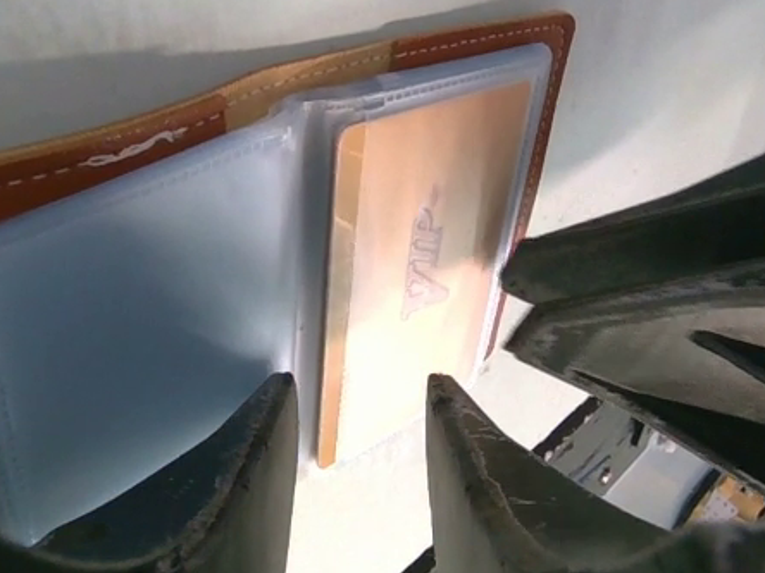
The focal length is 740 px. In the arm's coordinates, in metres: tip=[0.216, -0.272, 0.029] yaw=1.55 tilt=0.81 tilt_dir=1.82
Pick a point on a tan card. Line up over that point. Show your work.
Tan card: at (426, 159)
Spot straight below the gripper: (319, 359)
Gap right in the picture ≈ 0.030 m
Gap up in the picture ≈ 0.036 m
Picture right, in the arm's axes = (cos(yaw), sin(yaw)) = (cos(1.55), sin(1.55)) = (0.021, 1.000)
Picture up, in the arm's axes = (-sin(yaw), cos(yaw)) = (-1.000, 0.021)
Move = gap right × picture right + gap up × picture up = 0.030 × (0.021, 1.000) + 0.036 × (-1.000, 0.021) = (-0.035, 0.031) m
New position = tip + move = (0.216, -0.272) + (-0.035, 0.031) = (0.181, -0.241) m
Length of the move = √((-0.035)² + 0.031²) = 0.047 m
Lined up already (within 0.02 m)? 0.047 ≥ 0.02, so no
